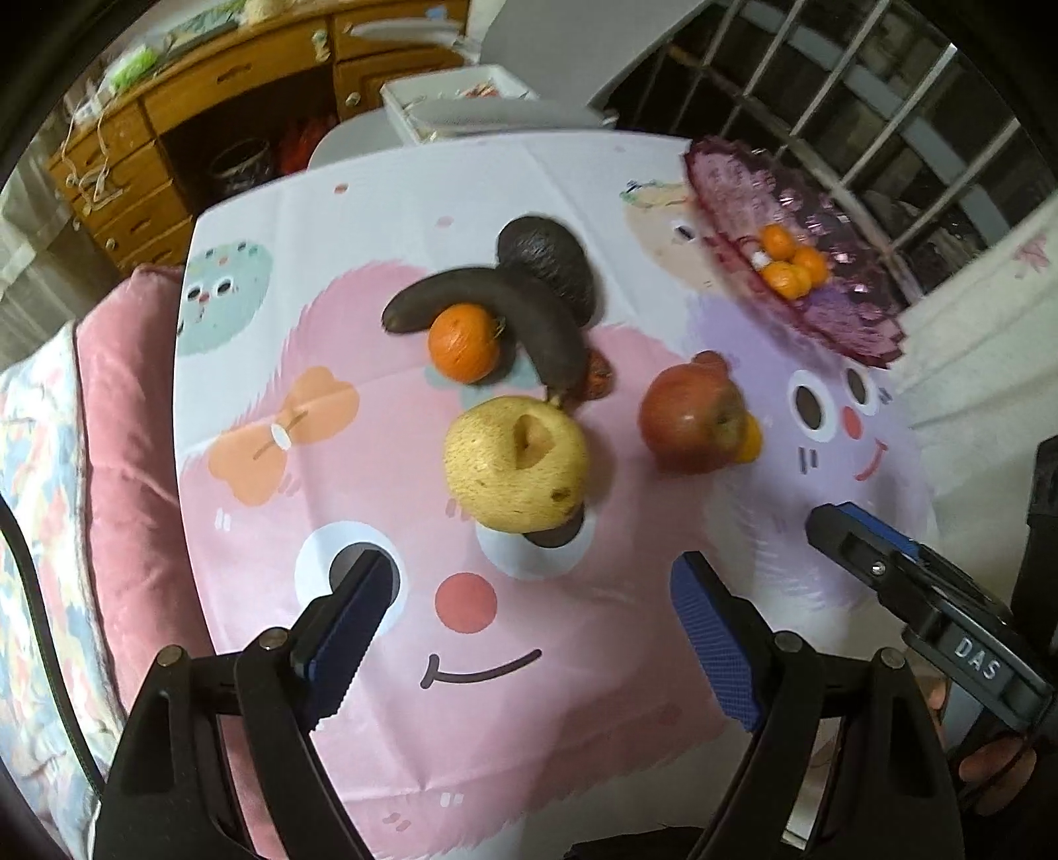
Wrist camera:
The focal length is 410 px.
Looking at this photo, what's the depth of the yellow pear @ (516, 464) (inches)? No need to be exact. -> 7 inches, roughly.
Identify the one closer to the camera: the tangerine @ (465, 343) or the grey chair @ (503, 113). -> Closer: the tangerine
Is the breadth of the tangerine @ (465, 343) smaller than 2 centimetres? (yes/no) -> no
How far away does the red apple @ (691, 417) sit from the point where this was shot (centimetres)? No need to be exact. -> Its depth is about 20 centimetres.
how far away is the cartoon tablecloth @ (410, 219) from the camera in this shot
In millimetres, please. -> The cartoon tablecloth @ (410, 219) sits about 279 millimetres away.
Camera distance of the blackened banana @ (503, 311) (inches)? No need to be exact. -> Somewhere near 9 inches.
